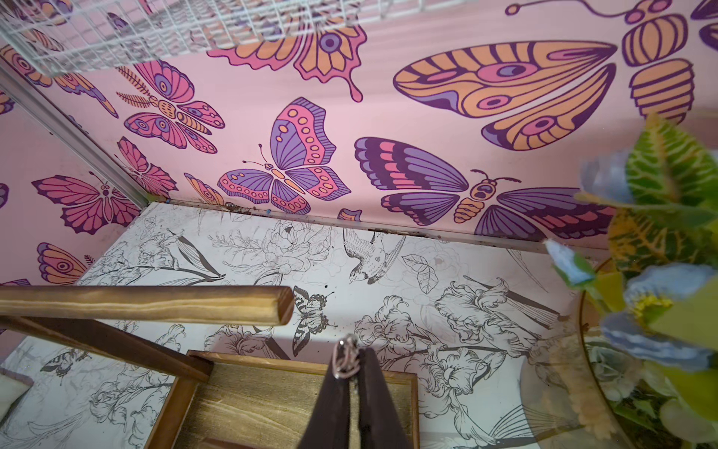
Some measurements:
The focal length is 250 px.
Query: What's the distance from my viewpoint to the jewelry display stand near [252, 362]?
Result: Looks like 31.2 cm.
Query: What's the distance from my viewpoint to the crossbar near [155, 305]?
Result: Looks like 12.8 cm.
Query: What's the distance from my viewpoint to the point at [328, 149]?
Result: Looks like 38.2 cm.
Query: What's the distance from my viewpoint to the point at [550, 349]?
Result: Looks like 21.5 cm.
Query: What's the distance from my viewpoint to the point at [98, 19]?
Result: Looks like 33.8 cm.
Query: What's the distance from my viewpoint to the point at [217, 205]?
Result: Looks like 60.1 cm.
